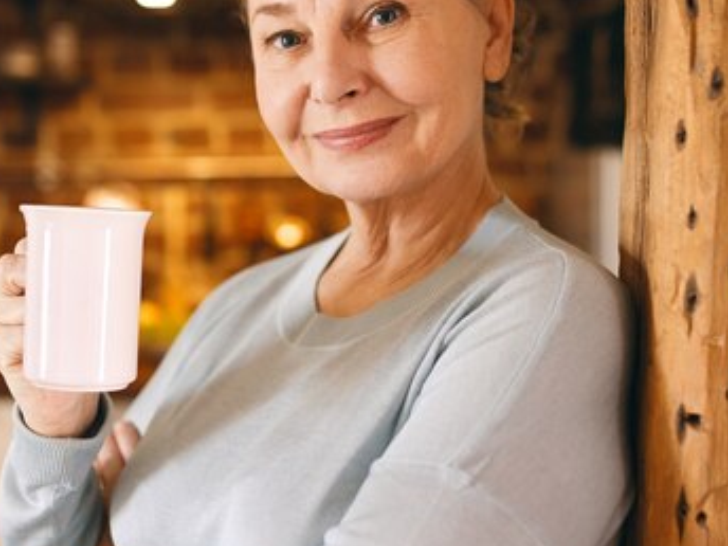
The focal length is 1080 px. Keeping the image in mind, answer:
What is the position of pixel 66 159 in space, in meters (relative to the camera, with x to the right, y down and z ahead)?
(-0.93, -0.35, 3.34)

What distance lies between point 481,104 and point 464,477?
1.33ft

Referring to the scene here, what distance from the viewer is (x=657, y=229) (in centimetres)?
92

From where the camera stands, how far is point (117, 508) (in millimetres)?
1080

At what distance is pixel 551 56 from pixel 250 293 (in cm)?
235

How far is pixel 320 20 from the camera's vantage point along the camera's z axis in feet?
3.14

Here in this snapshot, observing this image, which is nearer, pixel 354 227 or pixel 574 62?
pixel 354 227

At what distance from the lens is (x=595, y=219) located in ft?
9.18

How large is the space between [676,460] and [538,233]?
226 millimetres

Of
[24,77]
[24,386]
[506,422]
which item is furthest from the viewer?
[24,77]

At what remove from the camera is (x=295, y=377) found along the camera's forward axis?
1.02 m

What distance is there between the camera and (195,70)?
335 centimetres

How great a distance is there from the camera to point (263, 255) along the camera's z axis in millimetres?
3295

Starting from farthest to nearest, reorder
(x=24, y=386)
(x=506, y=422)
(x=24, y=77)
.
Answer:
(x=24, y=77) > (x=24, y=386) > (x=506, y=422)

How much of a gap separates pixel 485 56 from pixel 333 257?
0.28 metres

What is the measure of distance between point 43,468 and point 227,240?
232cm

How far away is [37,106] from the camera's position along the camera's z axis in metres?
3.30

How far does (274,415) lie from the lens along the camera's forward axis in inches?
39.0

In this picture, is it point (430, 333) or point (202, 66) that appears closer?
point (430, 333)

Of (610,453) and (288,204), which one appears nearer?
(610,453)

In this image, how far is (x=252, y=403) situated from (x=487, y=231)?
0.89 feet

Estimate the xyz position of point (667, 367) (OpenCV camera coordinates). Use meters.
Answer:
(0.25, 0.08, 0.90)

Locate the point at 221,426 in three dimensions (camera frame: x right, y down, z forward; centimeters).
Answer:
(-14, 15, 102)
